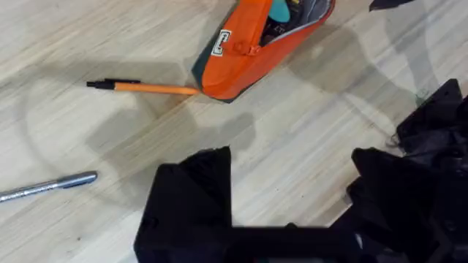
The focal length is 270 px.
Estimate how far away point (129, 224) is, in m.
0.38
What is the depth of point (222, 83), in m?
0.35
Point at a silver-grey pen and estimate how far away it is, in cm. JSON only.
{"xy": [70, 181], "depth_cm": 34.0}
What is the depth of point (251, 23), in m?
0.34
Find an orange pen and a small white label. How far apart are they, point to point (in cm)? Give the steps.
Orange pen: pixel (121, 85), depth ≈ 34.9 cm
Small white label: pixel (224, 33), depth ≈ 35.9 cm
Offset in the image plane ≈ 15.3 cm
Depth offset = 35.9 - 34.9 = 1.0 cm
Total distance = √(offset in the image plane² + depth offset²) = √(15.3² + 1.0²) = 15.3 cm
